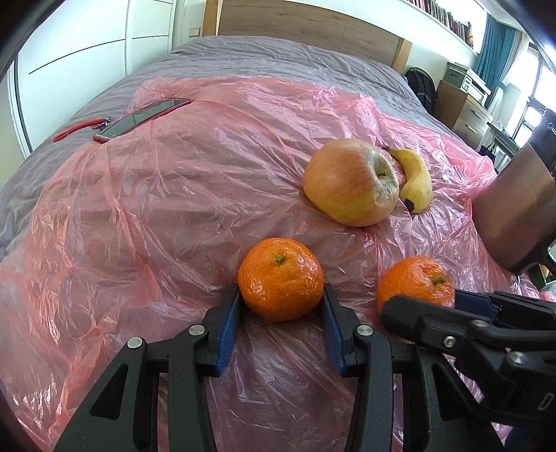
1. so where's the banana relative to the camera? x, y, z please, in inches, axes x right, y down, z forward.
4.9, -1.5, 6.4
2. The camera defines the axes x right, y down, z forward. What's the position of the large yellow-red apple relative to it in inches?
1.8, -1.3, 5.1
